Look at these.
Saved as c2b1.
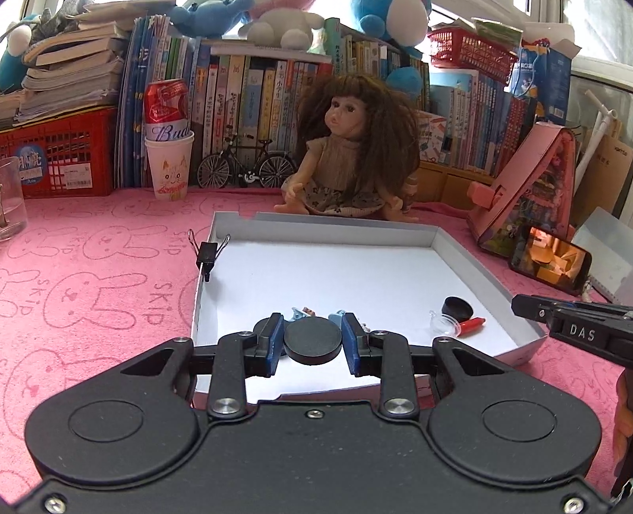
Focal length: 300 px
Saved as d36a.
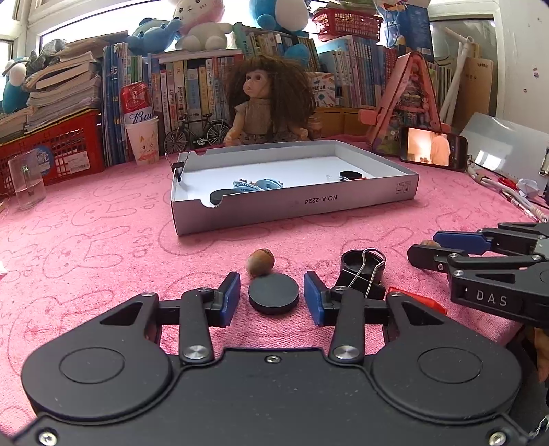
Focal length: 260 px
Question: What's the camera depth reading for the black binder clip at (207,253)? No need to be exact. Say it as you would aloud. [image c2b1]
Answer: Twenty-four centimetres.

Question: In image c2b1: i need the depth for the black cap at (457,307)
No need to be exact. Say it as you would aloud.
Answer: Twenty-seven centimetres.

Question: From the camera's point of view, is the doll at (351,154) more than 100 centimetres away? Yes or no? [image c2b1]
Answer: No.

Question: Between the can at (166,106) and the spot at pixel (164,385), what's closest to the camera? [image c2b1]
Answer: The spot at pixel (164,385).

